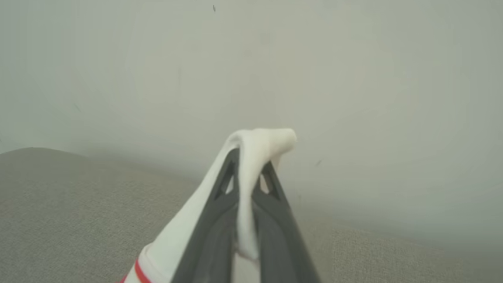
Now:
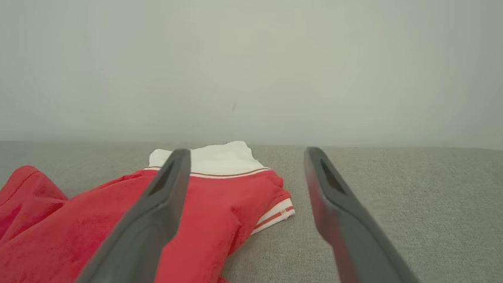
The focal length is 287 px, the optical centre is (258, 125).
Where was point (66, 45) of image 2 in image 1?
[112, 64]
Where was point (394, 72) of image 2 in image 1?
[449, 157]
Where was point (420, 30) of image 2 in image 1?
[489, 121]
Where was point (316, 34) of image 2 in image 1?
[372, 103]
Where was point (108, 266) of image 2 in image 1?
on the gripper
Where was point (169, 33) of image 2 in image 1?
[216, 73]
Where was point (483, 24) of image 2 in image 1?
out of view
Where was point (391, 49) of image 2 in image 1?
[452, 133]
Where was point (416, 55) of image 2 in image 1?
[479, 145]
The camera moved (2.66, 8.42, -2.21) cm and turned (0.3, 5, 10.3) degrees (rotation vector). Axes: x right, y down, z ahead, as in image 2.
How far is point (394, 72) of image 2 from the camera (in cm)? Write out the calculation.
Match in image 1: (449, 157)
Lens distortion: small
With the camera's turn undone = (449, 157) rotated by (-0.3, -5, -10.3) degrees = (417, 126)
Shift in y = 126 - 72 = 54 px
Pixels from centre = 126 - 125 = 1 px
Depth = (focal length * move down - pixels from centre * move ahead) / shift = (287 * 8.42 - 1 * (-2.21)) / 54 = (2416.54 - (-2.21)) / 54 = 2418.75 / 54 = 44.8 cm
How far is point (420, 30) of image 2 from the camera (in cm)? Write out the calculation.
Match in image 1: (489, 121)
Lens distortion: small
With the camera's turn undone = (489, 121) rotated by (-0.3, -5, -10.3) degrees = (446, 86)
Shift in y = 86 - 30 = 56 px
Pixels from centre = 86 - 125 = -39 px
Depth = (focal length * move down - pixels from centre * move ahead) / shift = (287 * 8.42 - (-39) * (-2.21)) / 56 = (2416.54 - 86.19) / 56 = 2330.35 / 56 = 41.6 cm
